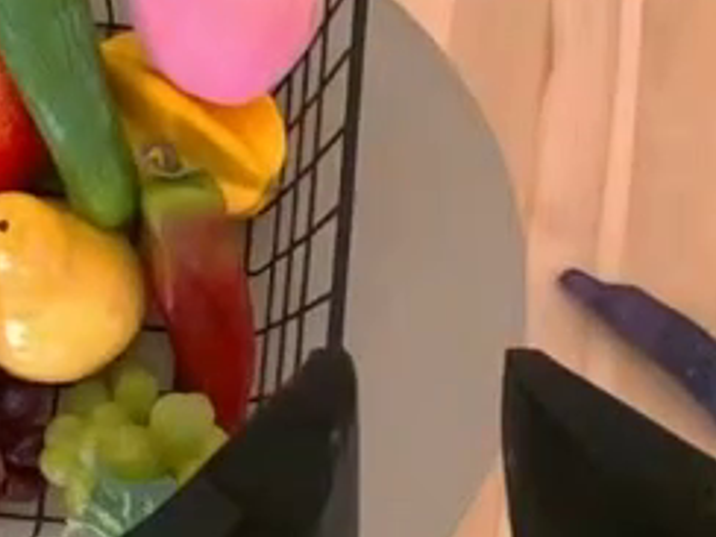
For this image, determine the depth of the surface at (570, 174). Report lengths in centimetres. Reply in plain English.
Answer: The distance between the lens and the surface at (570, 174) is 45.9 cm.
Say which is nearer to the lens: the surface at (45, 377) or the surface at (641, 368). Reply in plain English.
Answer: Weighing the surface at (45, 377) against the surface at (641, 368) for camera distance, the nearer is the surface at (45, 377).
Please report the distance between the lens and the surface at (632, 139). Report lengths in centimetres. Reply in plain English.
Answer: The scene depth at the surface at (632, 139) is 46.6 cm.
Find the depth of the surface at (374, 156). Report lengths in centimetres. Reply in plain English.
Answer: The picture puts the surface at (374, 156) at a depth of 44.7 cm.
